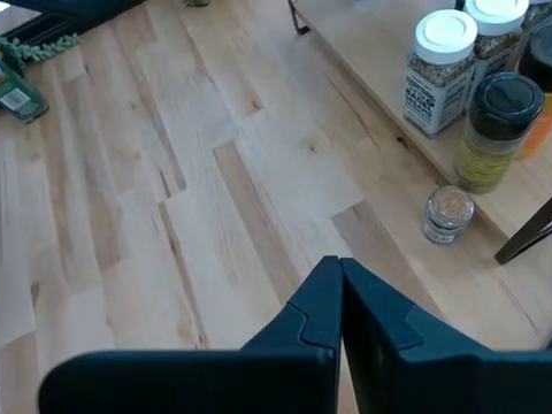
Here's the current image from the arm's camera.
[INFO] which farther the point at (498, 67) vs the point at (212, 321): The point at (212, 321).
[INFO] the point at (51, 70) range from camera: 63.7 cm.
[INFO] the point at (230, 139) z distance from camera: 47.7 cm.
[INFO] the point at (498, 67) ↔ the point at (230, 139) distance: 30.4 cm.
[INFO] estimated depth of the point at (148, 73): 57.1 cm.
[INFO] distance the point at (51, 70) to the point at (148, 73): 19.2 cm.
